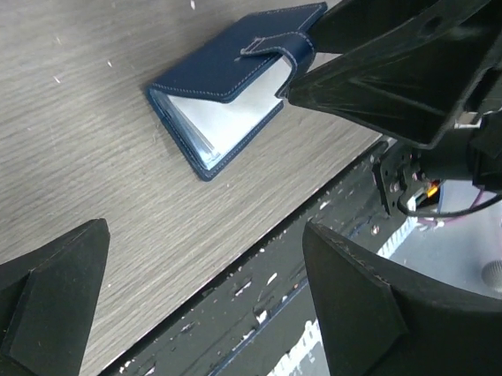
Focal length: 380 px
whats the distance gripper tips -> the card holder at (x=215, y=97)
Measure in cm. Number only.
8.9
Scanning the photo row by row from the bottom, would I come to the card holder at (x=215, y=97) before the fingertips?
no
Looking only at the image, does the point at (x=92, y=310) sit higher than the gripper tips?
no
